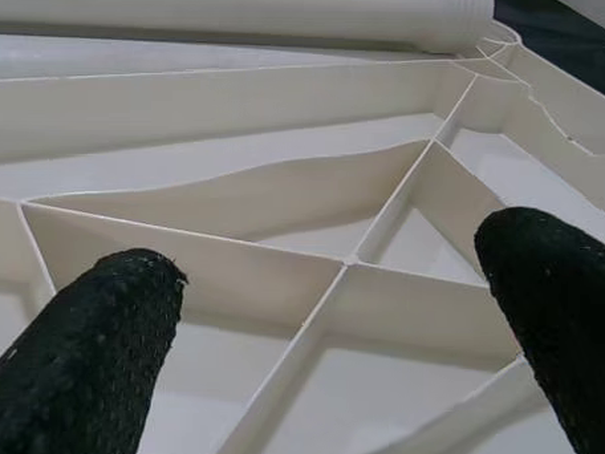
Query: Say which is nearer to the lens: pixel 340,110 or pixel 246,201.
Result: pixel 246,201
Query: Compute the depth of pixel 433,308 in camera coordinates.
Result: 18.8 cm
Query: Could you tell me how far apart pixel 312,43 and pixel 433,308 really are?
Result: 21.7 cm
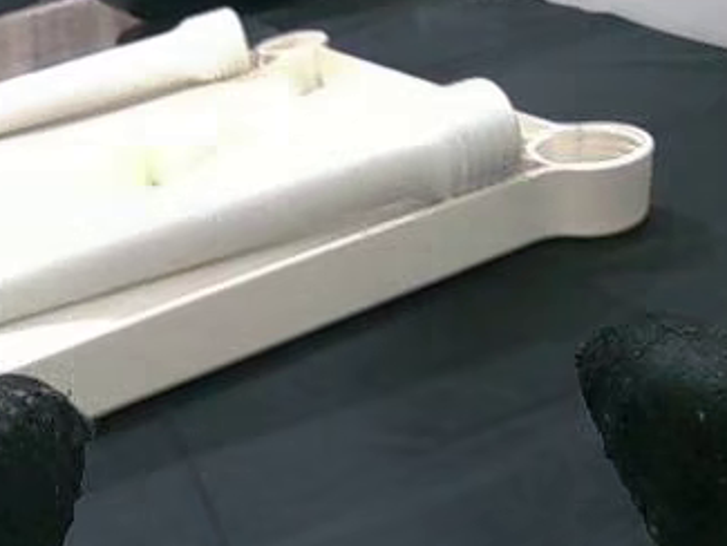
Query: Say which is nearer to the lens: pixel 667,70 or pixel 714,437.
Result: pixel 714,437
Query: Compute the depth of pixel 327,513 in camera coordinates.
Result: 30.0 cm
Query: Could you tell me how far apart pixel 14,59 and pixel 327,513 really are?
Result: 127.4 cm
